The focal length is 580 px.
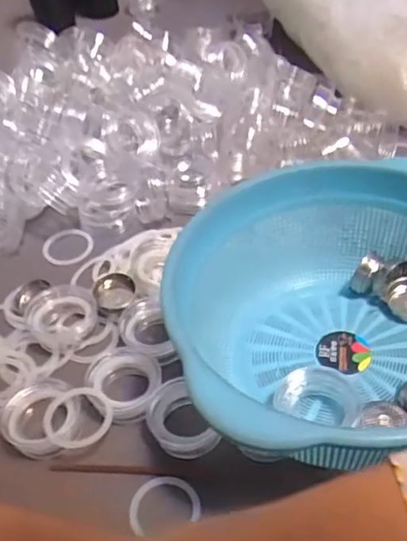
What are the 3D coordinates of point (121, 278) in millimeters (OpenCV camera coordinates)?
(-85, 9, 617)

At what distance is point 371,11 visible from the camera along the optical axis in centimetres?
83.9

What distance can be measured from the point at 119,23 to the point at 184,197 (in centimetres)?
57.8

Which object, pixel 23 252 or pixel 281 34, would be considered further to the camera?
pixel 281 34

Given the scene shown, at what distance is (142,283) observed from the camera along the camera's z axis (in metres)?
0.608

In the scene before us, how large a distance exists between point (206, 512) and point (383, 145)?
1.765 feet

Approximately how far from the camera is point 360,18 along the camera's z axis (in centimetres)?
85.6

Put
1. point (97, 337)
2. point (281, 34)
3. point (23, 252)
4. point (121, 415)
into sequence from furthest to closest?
1. point (281, 34)
2. point (23, 252)
3. point (97, 337)
4. point (121, 415)

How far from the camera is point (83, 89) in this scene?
0.896m

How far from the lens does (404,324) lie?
0.530 metres

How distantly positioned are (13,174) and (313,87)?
422 millimetres

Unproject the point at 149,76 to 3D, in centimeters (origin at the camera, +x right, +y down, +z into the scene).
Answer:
(-7.3, -26.7, 84.8)

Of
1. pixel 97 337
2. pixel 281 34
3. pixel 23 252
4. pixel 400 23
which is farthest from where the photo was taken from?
pixel 281 34

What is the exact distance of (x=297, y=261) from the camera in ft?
1.885

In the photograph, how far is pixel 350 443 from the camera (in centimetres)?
34.5

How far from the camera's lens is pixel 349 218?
56.0 centimetres

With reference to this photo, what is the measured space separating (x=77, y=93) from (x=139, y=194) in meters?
0.271

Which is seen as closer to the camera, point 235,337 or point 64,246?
point 235,337

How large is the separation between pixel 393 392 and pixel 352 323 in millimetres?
85

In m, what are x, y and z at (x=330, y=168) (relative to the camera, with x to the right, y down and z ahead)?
(0.116, -0.091, 0.533)

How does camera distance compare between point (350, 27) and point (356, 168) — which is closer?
point (356, 168)

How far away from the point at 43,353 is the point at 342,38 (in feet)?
1.885

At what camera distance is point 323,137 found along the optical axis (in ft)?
2.478
